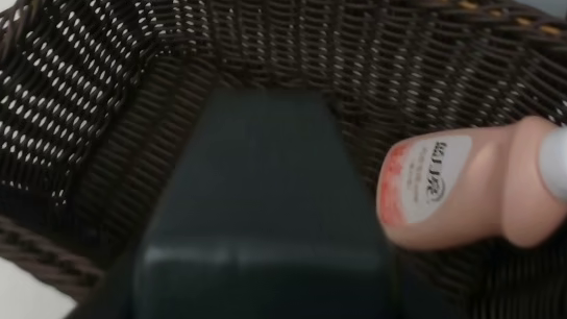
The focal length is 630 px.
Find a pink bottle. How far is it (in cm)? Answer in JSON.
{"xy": [461, 187], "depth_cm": 26.1}
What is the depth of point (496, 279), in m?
0.292
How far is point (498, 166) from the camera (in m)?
0.247
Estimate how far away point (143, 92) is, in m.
0.384
